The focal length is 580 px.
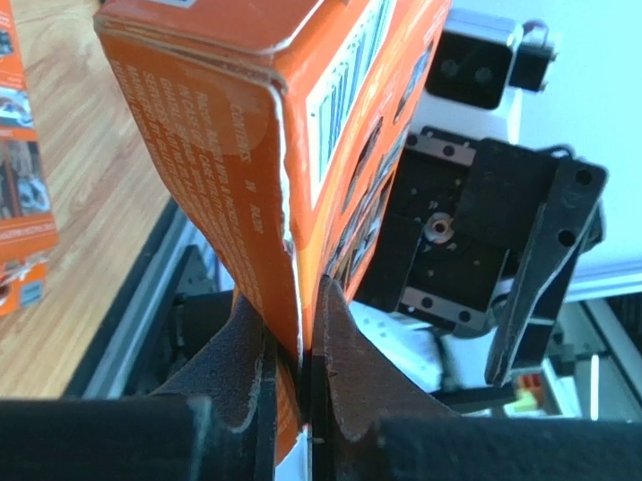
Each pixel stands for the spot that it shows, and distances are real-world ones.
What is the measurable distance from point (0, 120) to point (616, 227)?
2.498 feet

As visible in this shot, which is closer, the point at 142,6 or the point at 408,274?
the point at 142,6

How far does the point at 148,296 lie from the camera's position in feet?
1.545

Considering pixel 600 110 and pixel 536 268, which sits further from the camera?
pixel 600 110

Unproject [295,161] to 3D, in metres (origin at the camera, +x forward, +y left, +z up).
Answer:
(0.073, 0.003, 0.010)

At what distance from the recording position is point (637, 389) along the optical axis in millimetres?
3806

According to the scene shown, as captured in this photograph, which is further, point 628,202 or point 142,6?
point 628,202

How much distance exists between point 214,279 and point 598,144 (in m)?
0.504

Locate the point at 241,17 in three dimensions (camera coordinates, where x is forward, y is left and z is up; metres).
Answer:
(0.067, 0.009, 0.026)

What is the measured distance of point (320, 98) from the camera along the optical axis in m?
0.074

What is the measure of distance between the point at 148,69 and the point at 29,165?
26.8 cm

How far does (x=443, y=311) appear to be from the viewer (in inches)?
11.92

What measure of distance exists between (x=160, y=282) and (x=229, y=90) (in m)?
0.452

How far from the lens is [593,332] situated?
13.514 ft

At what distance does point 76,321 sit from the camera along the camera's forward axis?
1.212 feet

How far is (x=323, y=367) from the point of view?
89mm

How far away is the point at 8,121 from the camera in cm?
28.9

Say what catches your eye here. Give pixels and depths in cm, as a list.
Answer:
- wide orange razor card (256, 90): 6.5 cm
